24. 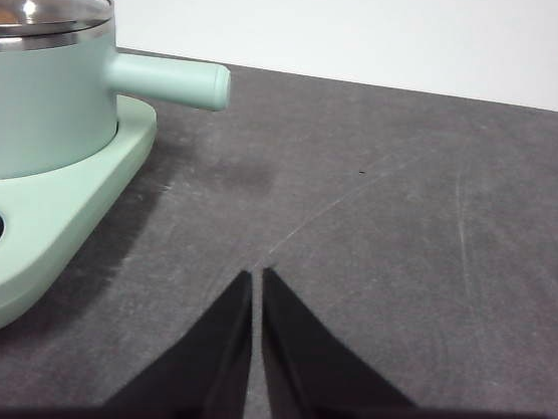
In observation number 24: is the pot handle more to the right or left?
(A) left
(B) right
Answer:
(A) left
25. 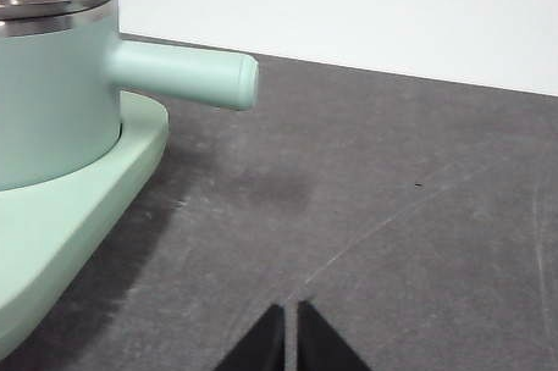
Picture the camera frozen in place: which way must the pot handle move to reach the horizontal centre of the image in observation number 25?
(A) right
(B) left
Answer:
(A) right
